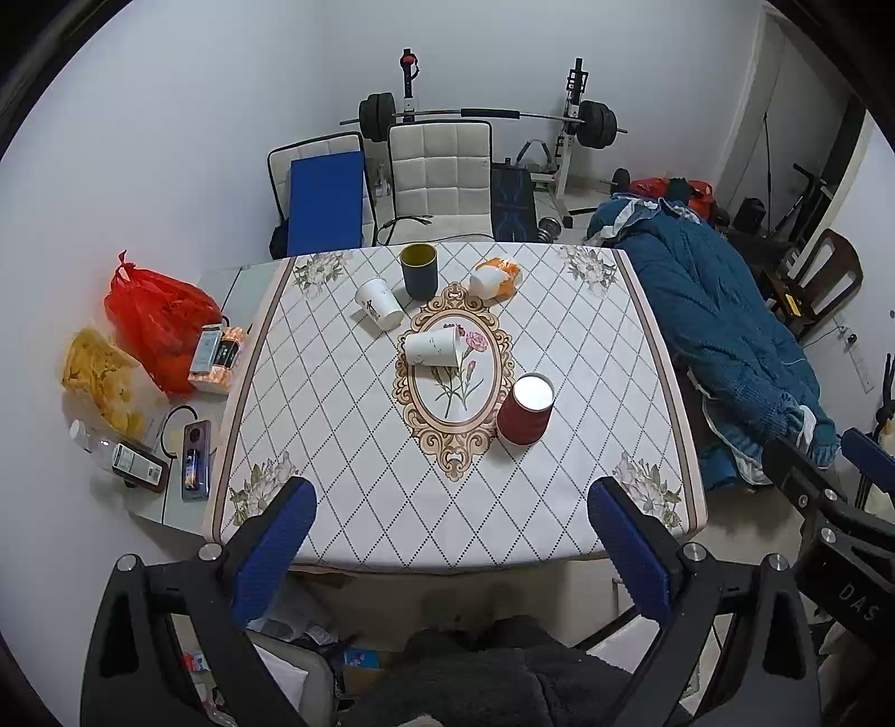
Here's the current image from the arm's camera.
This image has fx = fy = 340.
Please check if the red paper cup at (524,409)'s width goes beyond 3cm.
yep
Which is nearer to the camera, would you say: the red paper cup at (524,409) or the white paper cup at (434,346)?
the red paper cup
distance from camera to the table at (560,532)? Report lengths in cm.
46.6cm
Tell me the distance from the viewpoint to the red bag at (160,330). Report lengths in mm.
512mm
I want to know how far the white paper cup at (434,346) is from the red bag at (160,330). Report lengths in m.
0.574m
